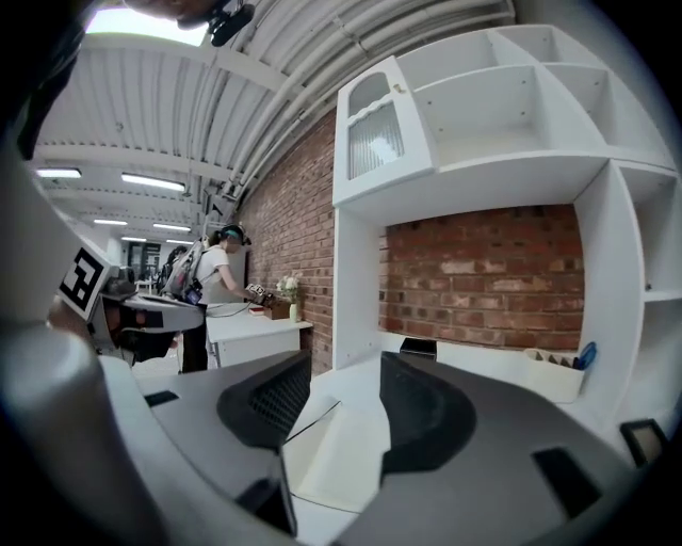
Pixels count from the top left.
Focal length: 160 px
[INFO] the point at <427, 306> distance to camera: 56 centimetres.
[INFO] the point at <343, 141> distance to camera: 45 centimetres.
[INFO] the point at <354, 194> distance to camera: 41 centimetres.
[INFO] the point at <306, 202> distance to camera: 115 centimetres.
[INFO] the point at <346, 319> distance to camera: 48 centimetres.
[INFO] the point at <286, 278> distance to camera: 104 centimetres.
